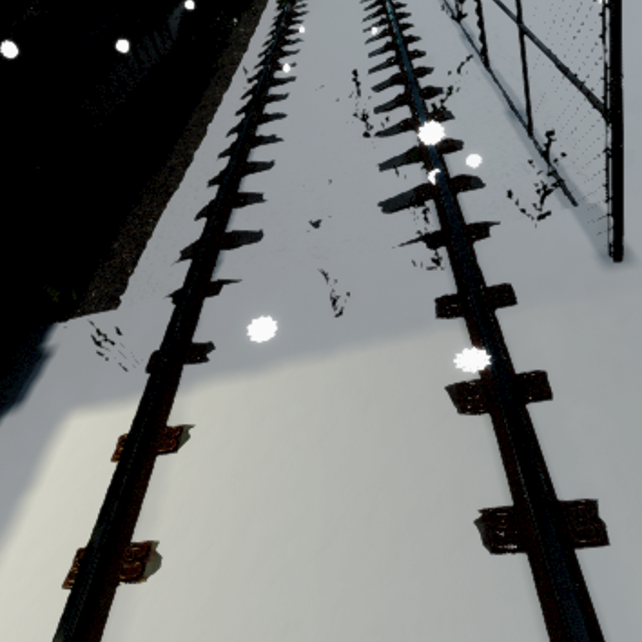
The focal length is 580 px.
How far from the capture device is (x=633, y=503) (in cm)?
259

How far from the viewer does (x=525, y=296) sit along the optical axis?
3661 millimetres

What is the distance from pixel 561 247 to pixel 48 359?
3939 mm

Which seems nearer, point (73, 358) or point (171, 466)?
point (171, 466)

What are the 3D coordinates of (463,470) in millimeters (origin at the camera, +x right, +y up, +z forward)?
(655, -691, 2893)

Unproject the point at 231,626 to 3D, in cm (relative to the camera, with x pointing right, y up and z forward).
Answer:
(-41, -132, 263)

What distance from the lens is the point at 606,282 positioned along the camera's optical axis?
3.57 meters

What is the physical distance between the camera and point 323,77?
27.3ft

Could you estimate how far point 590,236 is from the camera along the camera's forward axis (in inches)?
154

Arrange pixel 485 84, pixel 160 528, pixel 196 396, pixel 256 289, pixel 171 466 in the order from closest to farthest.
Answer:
pixel 160 528, pixel 171 466, pixel 196 396, pixel 256 289, pixel 485 84

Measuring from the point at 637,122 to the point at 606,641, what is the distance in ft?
14.2

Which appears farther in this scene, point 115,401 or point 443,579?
point 115,401

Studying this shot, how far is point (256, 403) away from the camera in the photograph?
11.8 ft

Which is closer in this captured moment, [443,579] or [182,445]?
[443,579]

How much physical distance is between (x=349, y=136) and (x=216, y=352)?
136 inches

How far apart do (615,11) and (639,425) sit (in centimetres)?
191

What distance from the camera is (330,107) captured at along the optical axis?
7.29 metres

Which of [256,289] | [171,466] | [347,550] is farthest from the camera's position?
[256,289]

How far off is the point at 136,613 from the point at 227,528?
1.81 ft

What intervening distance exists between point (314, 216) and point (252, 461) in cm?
266

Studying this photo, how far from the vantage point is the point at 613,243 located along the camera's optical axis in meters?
3.59

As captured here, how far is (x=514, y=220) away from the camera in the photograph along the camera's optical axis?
14.2ft

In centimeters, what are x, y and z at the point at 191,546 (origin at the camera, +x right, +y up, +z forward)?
(-67, -112, 298)
